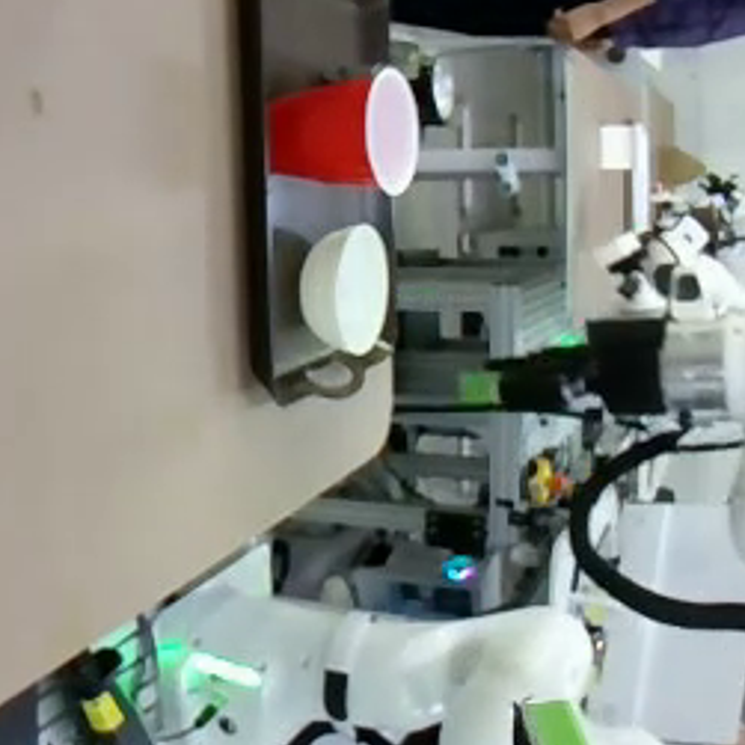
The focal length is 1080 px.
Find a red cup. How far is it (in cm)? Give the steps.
Position in the image: (348, 132)
Edges: (342, 81), (342, 182)
Size in the image = 182 - 81 = 101 px
True size ≈ 9.2 cm
Depth = focal length × true size / size in the image = 1080 × 9.2 / 101 = 98.4 cm
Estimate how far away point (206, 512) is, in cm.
97.6
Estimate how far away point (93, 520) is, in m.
0.796
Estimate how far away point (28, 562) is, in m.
0.728
